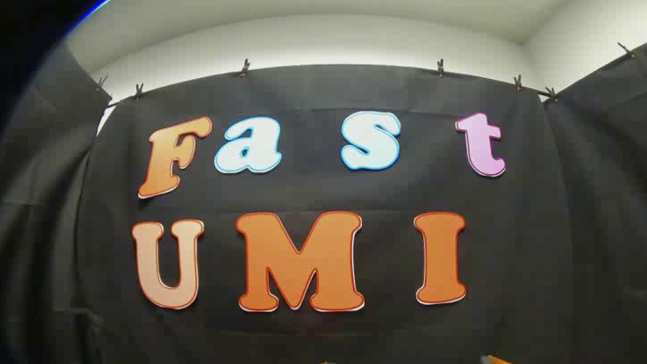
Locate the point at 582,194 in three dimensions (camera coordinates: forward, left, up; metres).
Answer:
(0.796, -0.985, 0.007)

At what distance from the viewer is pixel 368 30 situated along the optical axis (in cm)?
151.1

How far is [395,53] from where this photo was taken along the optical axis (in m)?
1.431

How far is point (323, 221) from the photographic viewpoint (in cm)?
90.0

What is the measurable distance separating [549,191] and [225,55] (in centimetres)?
171.4

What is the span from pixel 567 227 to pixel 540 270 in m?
0.258

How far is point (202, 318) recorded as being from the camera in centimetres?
80.5

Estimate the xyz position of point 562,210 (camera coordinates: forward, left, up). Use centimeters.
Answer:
(85.8, -93.3, -8.2)

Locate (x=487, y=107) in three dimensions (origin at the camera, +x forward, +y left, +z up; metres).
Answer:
(1.079, -0.671, 0.413)

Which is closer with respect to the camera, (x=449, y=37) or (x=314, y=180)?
(x=314, y=180)

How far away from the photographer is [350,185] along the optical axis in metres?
0.950

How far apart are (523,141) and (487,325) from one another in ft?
2.890

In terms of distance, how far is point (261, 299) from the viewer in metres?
0.817

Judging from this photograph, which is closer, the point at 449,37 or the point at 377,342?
the point at 377,342

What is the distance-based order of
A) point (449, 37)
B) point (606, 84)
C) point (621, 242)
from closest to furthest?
1. point (621, 242)
2. point (606, 84)
3. point (449, 37)

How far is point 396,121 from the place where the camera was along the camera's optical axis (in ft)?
3.457

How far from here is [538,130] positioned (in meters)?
1.021

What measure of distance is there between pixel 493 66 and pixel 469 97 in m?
0.704

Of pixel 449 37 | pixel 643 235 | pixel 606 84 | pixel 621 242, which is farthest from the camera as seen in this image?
pixel 449 37

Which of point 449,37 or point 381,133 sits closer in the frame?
point 381,133

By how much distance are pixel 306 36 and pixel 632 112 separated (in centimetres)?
161.0

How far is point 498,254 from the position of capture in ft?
2.710

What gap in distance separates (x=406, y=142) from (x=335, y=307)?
2.266 feet
